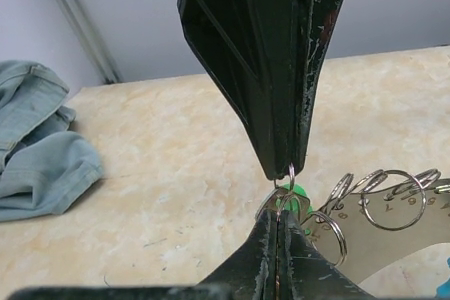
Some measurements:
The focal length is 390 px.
the cloth @ (19, 165) distance from fingertips (cm): 43.7
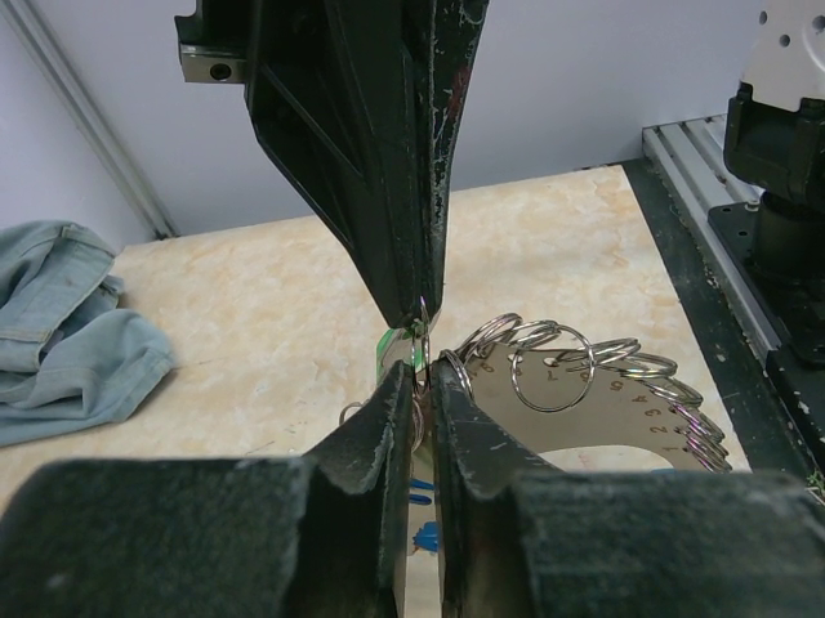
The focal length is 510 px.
the cloth @ (81, 359) distance from fingertips (cm): 42.9
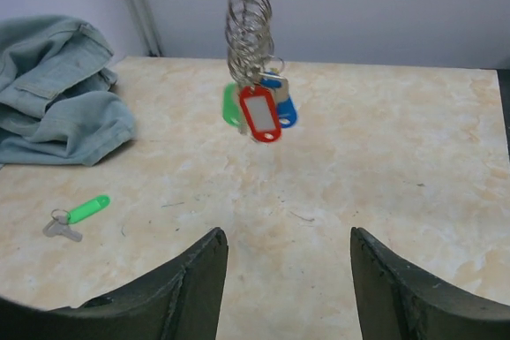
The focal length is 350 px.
the green tag @ (94, 205) distance from fingertips (cm): 31.7
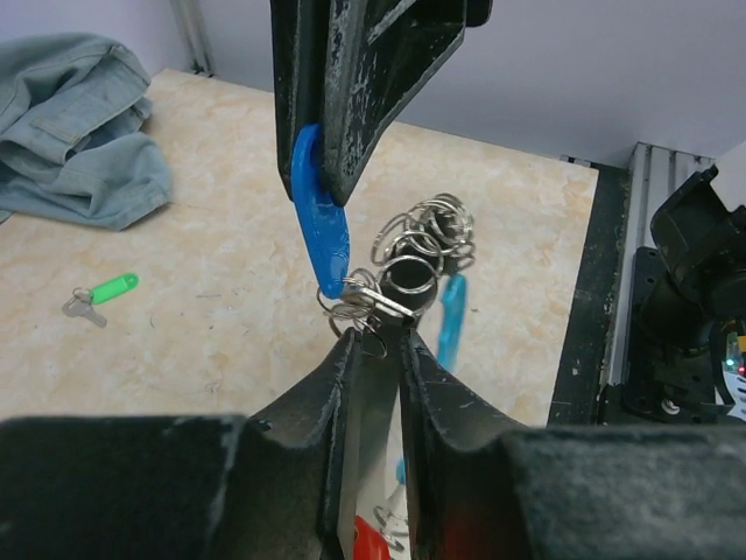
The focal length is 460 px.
the blue tag @ (322, 218) distance from fingertips (cm): 5.7
